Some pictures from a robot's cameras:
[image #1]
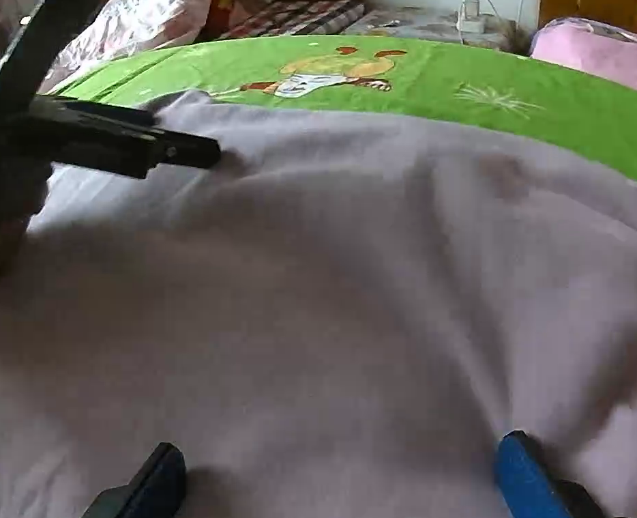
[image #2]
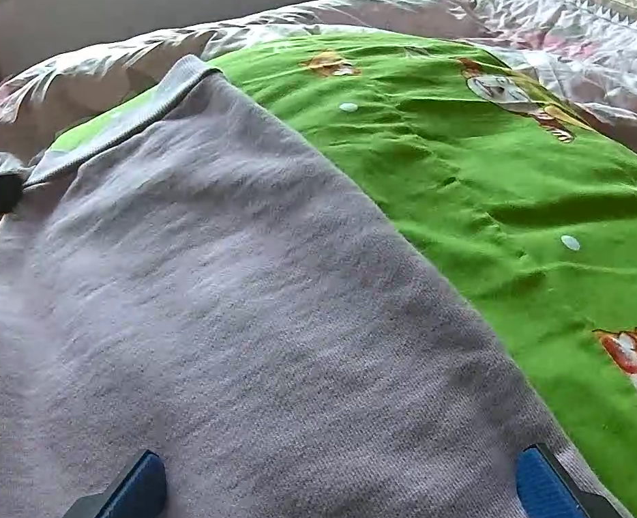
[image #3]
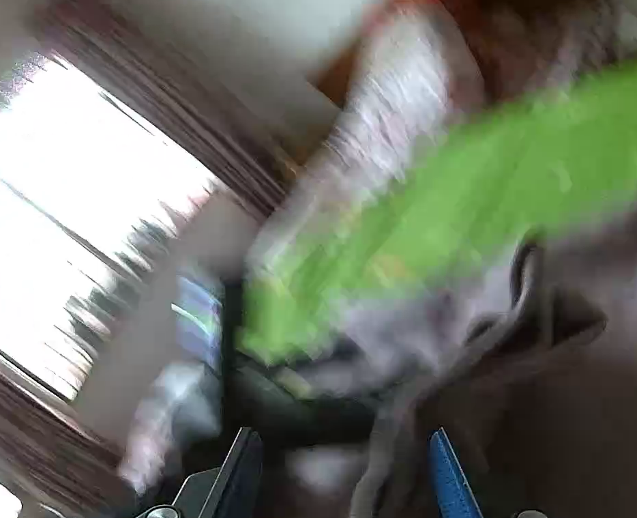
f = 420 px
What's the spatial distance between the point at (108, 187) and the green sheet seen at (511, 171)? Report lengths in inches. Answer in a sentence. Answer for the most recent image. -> My estimate is 99.8 inches.
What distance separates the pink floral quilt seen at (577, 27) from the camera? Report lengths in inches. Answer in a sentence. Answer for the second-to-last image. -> It's 32.9 inches away.
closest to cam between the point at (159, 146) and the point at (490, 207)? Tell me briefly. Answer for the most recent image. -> The point at (490, 207), it seems.
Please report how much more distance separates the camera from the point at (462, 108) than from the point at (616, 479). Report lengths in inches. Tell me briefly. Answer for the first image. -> Approximately 6.6 inches.
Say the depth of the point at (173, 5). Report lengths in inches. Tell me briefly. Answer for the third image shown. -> Maybe 85.2 inches.
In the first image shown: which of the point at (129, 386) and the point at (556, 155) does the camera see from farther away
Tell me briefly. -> Farther: the point at (556, 155)
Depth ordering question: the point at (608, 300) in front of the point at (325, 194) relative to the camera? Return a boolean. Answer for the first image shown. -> True
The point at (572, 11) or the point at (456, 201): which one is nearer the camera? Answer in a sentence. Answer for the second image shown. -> The point at (456, 201) is closest.
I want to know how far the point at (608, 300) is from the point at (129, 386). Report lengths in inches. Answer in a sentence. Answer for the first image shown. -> They're about 6.5 inches apart.
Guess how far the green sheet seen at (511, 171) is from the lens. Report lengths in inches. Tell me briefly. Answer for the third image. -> Around 13.9 inches.
